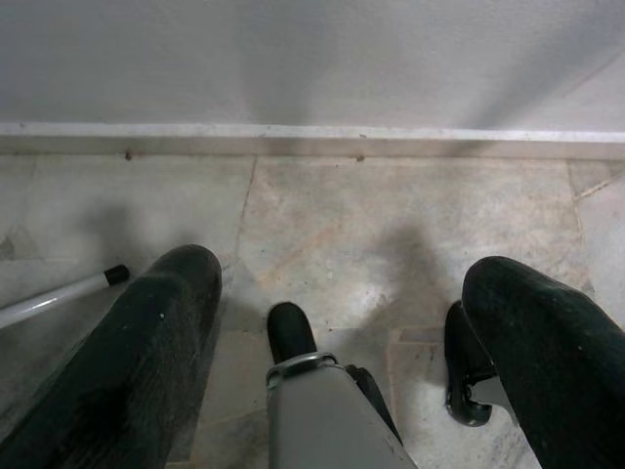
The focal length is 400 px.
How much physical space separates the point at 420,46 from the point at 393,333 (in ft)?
1.43

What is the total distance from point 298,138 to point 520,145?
35.9 centimetres

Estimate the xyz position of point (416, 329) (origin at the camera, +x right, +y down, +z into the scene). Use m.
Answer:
(0.163, 0.158, 0.653)

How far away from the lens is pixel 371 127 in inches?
23.25

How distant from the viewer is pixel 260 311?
641 millimetres

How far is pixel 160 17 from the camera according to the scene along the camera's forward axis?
346 millimetres

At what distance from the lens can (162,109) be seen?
52.1 centimetres

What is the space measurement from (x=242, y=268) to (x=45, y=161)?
0.37 metres

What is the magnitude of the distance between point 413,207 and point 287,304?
268mm

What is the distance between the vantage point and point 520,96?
0.50 metres

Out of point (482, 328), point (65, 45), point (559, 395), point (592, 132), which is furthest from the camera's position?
point (592, 132)

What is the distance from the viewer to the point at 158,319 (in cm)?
6.5

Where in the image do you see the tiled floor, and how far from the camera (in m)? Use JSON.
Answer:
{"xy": [371, 225], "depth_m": 0.668}

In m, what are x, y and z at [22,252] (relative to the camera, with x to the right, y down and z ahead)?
(-0.475, 0.030, 0.629)

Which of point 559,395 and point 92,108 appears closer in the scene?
point 559,395

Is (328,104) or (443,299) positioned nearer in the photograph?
(328,104)

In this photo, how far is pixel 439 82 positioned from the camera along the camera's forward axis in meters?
0.46

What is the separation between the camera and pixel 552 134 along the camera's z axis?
61.8 cm
